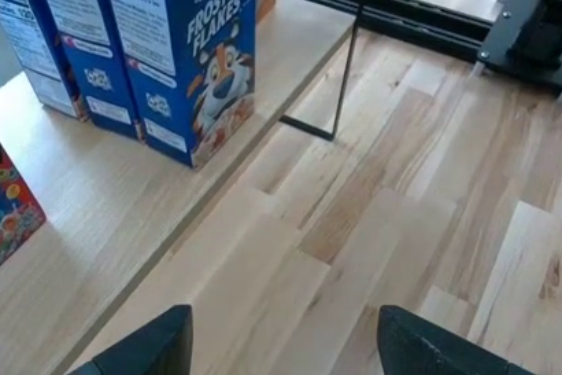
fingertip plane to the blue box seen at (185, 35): 146 mm.
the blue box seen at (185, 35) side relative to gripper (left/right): Left.
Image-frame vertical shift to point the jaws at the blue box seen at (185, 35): Up.
